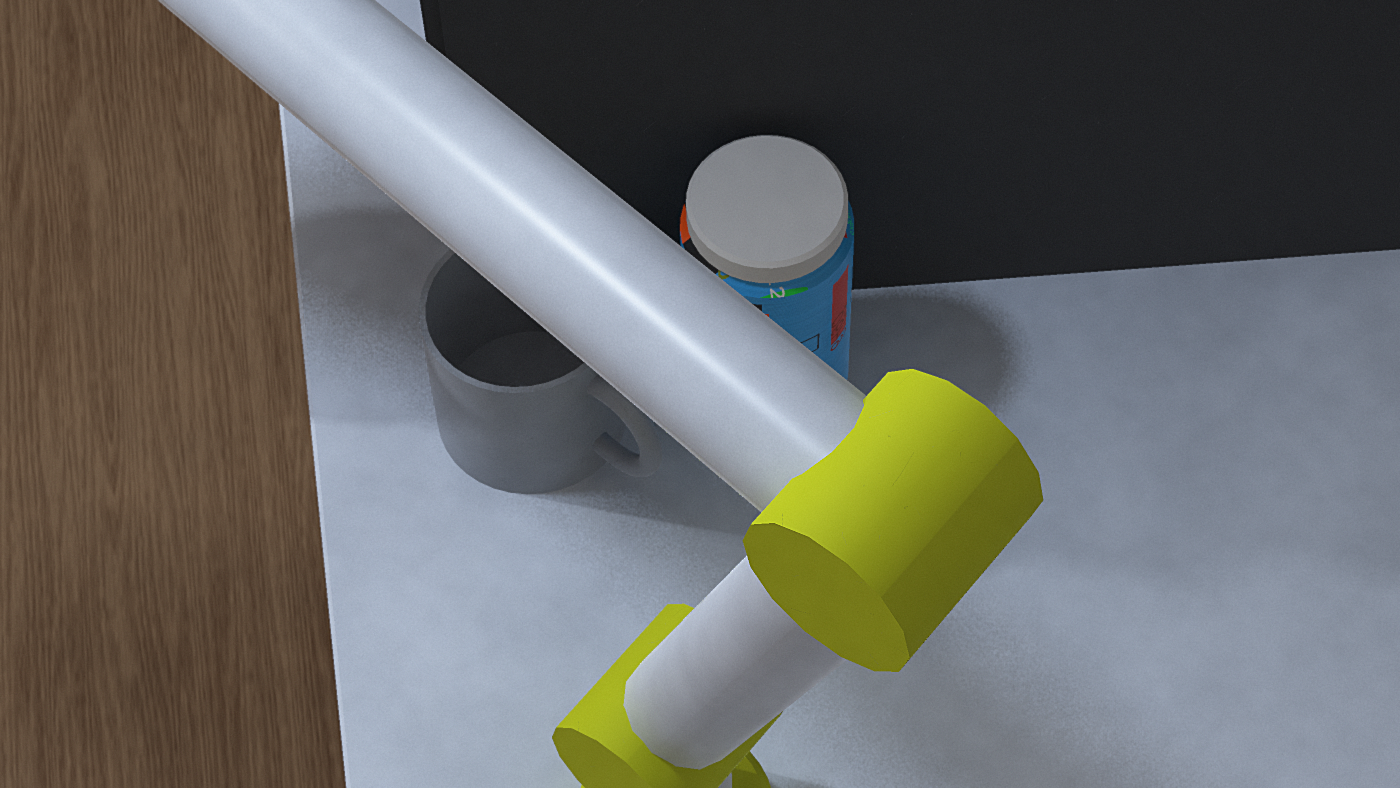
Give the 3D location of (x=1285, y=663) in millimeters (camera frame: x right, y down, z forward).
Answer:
(252, 116, 1313)

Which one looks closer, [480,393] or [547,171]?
[547,171]

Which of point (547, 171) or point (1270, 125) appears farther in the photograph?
point (1270, 125)

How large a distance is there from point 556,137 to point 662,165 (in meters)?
0.05

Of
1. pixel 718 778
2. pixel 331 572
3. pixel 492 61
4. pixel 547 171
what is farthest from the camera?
pixel 331 572

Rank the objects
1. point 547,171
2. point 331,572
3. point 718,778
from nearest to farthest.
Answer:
point 547,171
point 718,778
point 331,572

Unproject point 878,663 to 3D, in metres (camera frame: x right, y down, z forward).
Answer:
(0.053, 0.080, 0.909)

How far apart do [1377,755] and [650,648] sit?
33.5cm

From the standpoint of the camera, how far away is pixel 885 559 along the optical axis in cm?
87.7

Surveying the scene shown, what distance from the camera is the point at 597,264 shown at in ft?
3.11

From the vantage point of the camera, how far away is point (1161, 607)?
132.8 cm

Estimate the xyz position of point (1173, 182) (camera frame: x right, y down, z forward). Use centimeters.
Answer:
(21.1, -9.4, 136.2)

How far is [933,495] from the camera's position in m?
0.89

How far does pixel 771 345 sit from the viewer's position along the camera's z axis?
3.045ft

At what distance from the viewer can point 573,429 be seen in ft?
4.35

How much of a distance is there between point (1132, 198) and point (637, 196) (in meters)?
0.22

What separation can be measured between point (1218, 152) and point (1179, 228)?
5.9 cm

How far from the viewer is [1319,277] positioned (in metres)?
1.42

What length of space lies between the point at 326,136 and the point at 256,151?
1394 mm

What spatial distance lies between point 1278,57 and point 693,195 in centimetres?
25.5

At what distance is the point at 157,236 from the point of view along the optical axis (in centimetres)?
234.7

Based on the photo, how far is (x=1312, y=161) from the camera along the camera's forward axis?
1356mm
